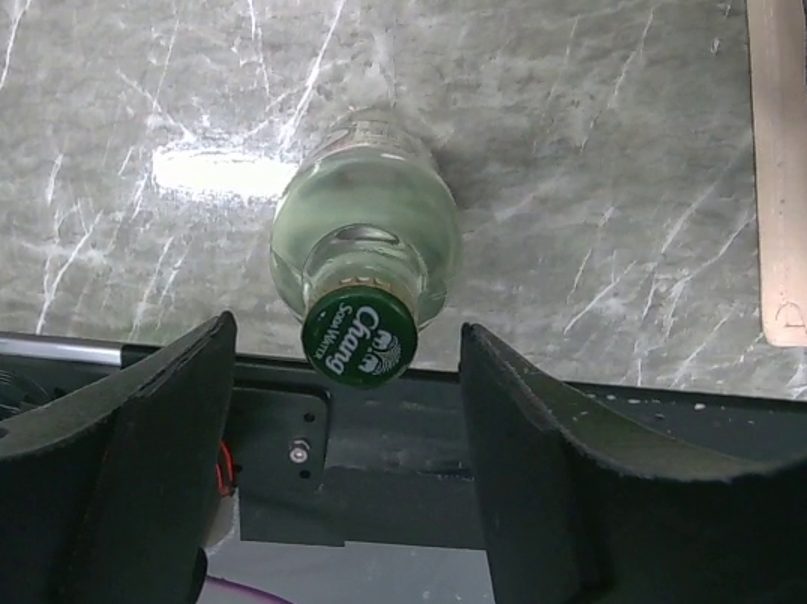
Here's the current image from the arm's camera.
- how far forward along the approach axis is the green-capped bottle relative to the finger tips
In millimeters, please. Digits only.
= 24
